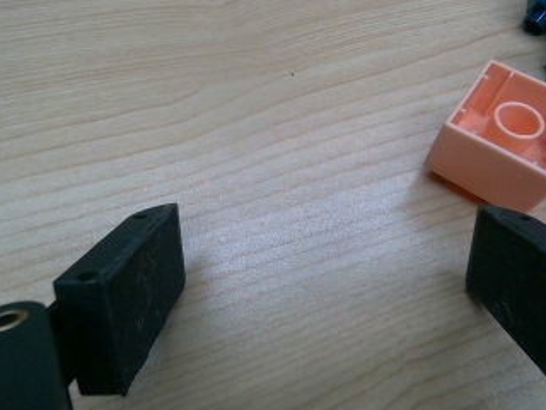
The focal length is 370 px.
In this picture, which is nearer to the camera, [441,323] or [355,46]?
[441,323]

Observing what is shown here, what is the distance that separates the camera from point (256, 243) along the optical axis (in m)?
0.11

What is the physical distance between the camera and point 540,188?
3.56 inches

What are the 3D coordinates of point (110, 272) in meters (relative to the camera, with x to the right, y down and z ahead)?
(-0.026, 0.011, 0.061)

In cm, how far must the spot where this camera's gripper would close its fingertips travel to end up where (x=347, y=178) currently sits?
1.9

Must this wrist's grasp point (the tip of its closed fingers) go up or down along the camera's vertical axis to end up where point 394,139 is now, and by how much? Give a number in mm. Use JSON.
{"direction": "up", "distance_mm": 30}

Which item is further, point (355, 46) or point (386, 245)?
point (355, 46)

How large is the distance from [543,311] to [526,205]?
0.04m

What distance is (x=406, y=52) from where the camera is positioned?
0.14m

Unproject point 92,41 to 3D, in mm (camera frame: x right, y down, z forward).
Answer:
(-73, -66, 153)

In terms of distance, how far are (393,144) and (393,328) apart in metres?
0.06

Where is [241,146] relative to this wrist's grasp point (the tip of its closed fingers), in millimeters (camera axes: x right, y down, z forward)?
(-25, -27, 12)

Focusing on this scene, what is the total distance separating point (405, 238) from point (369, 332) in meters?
0.03

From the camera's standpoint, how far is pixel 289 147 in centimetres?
12.4

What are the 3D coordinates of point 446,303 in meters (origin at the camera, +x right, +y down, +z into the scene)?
(0.047, 0.026, 0.097)

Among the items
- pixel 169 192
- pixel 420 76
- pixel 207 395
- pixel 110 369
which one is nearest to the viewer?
pixel 110 369

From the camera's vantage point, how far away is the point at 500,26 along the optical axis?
150mm

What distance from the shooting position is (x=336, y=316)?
9.7 cm

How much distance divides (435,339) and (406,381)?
13 mm

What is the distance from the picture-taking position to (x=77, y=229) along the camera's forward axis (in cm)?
11.3

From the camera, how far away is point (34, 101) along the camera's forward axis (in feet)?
0.45

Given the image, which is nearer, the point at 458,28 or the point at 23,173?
the point at 23,173

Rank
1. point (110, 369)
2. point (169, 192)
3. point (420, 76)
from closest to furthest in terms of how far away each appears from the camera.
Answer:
point (110, 369) < point (169, 192) < point (420, 76)

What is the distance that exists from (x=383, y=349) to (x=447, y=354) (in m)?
0.02

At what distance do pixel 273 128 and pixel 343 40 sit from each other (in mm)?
54

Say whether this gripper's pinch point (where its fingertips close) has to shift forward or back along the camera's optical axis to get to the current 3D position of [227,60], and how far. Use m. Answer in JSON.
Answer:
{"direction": "forward", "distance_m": 0.032}

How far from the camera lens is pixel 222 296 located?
0.332 ft
